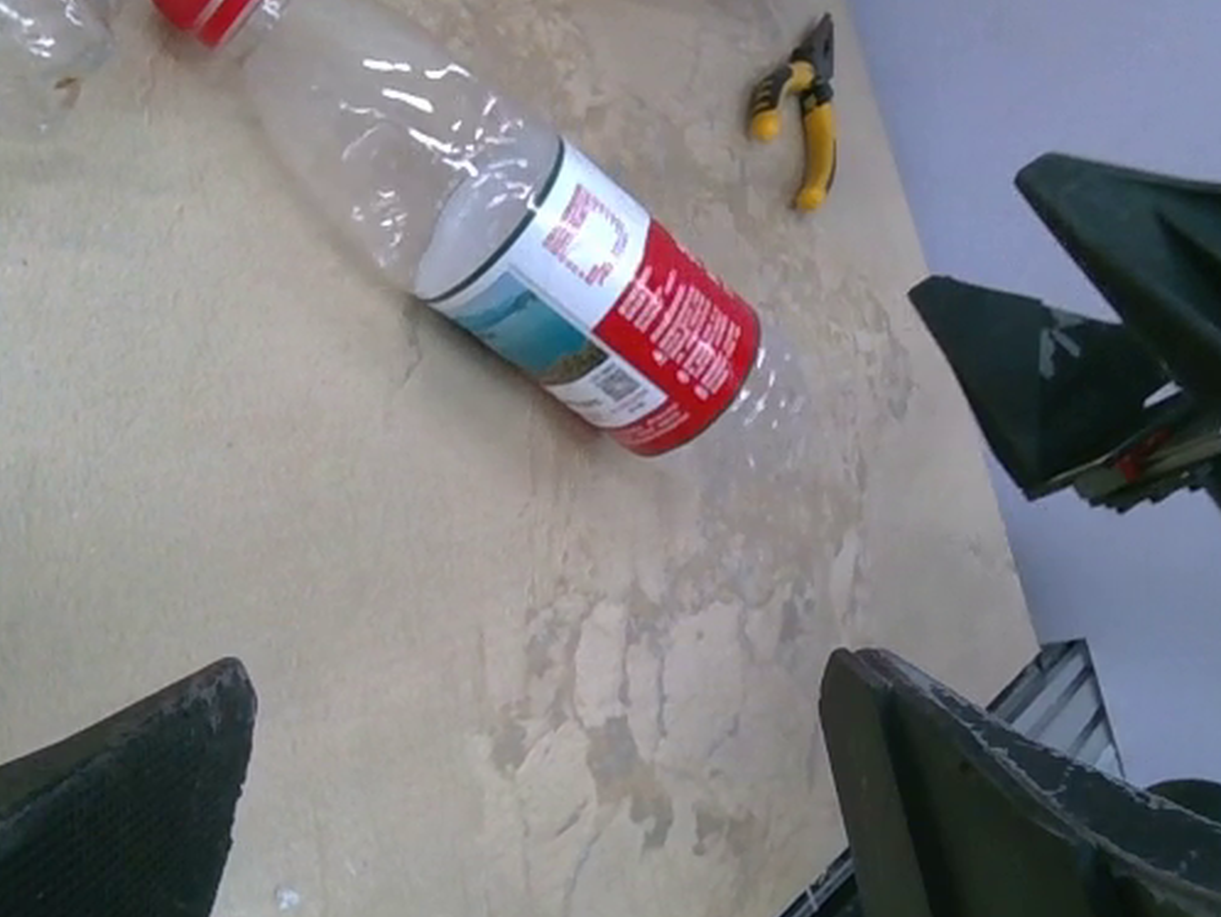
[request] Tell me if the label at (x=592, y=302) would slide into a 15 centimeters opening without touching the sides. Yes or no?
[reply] Yes.
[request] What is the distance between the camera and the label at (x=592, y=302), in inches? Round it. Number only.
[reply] 12
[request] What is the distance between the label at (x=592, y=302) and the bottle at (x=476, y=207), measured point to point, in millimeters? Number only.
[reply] 41
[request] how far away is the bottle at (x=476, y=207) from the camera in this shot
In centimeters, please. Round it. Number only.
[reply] 29
